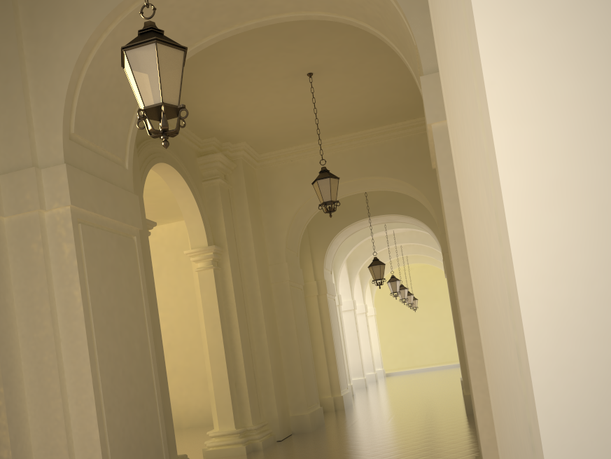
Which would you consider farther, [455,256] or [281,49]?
[281,49]

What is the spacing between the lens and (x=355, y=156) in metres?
14.5

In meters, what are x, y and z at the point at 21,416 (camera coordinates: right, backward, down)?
(-2.80, -5.81, 1.83)

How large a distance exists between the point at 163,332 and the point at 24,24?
560 inches

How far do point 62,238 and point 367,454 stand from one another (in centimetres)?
606

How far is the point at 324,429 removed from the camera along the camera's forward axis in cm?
1371

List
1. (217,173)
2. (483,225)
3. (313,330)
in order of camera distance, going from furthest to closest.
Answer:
(313,330), (217,173), (483,225)

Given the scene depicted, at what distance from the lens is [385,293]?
40.3 metres

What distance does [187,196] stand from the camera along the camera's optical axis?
12454 millimetres

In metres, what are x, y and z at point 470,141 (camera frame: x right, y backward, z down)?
(0.35, -1.35, -0.18)

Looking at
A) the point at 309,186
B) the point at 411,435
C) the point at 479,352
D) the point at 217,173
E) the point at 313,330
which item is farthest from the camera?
the point at 313,330

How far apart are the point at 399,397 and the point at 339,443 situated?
28.2 feet

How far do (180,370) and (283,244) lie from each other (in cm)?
729

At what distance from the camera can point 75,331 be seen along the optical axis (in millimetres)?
6038

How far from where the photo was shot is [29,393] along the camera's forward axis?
594 centimetres

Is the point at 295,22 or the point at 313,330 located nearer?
the point at 295,22

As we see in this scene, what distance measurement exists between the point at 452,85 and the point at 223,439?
11.4 m

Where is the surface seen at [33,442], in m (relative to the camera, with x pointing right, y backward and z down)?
(-2.72, -5.85, 2.11)

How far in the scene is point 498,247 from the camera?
106 cm

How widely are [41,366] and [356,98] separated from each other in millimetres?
8493

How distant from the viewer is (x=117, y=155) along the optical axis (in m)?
7.43

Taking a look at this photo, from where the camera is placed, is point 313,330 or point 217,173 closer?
point 217,173

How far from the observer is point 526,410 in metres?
0.98
